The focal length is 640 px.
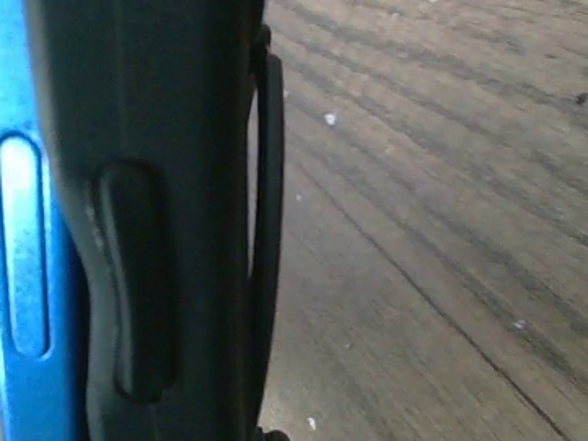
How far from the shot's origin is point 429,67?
18.5cm

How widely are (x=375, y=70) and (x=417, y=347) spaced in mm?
86

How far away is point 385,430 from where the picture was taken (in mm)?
185

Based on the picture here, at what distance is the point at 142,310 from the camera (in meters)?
0.043

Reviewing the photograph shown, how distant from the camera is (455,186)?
0.569 feet

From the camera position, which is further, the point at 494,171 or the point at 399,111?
the point at 399,111

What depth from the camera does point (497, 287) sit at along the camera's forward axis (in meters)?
0.160

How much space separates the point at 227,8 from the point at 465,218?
14.2 centimetres

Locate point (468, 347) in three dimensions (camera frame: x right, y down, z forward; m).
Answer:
(0.043, 0.032, 0.165)

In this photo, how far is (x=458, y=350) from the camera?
0.548 feet

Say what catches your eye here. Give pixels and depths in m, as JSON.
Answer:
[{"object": "case", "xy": [170, 176], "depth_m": 0.039}]

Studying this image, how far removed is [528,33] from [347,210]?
0.074m

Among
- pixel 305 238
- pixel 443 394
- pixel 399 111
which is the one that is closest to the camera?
pixel 443 394

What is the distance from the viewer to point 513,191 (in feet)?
0.522

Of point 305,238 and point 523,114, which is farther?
point 305,238

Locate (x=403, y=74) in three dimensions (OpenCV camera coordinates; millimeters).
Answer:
(31, -43, 193)

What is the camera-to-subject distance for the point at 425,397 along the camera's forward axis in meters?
0.174
